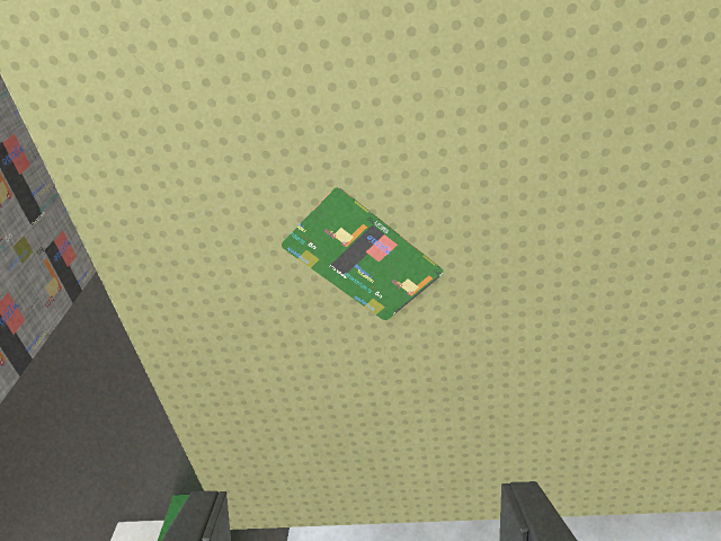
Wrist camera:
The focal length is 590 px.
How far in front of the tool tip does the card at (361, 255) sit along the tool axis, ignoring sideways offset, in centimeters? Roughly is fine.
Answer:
23
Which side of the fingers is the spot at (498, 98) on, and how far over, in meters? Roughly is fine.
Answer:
0.07 to the right
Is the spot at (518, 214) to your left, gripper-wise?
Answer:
No.
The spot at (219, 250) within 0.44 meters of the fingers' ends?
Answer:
Yes.
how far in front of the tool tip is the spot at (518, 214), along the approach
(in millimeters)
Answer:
210
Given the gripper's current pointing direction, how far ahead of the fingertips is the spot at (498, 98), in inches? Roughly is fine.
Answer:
7
